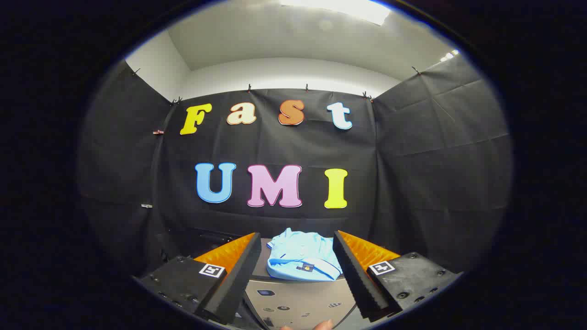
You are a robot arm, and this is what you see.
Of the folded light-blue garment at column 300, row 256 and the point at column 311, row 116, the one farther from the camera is the point at column 311, row 116.
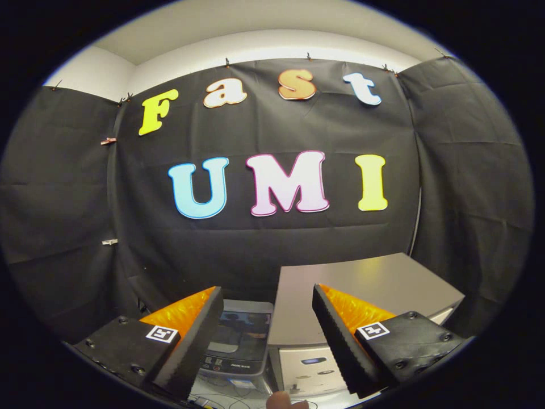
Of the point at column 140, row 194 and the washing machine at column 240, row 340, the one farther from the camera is the point at column 140, row 194.
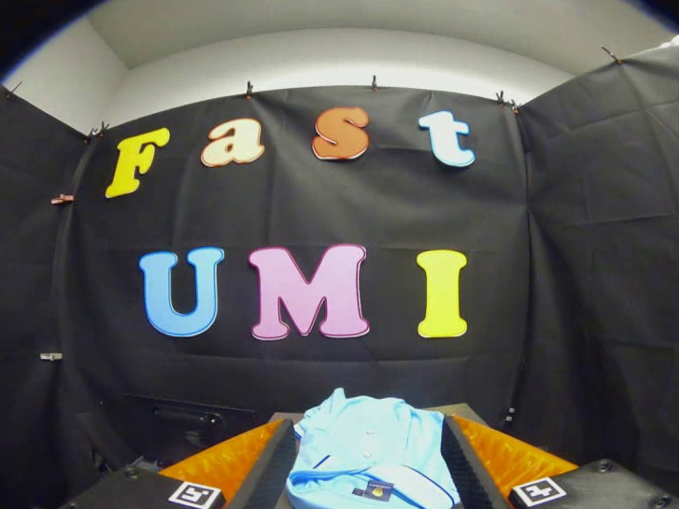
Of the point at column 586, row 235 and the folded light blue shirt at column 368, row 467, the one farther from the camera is the point at column 586, row 235.
